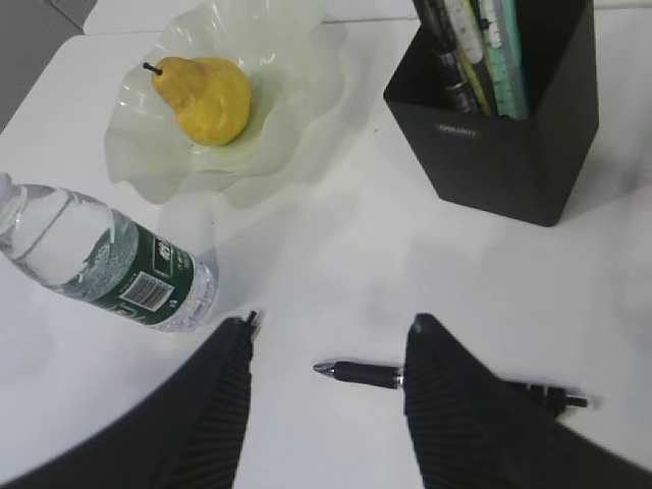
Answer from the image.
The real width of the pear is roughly 0.070 meters.
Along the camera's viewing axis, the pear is 0.405 meters out.
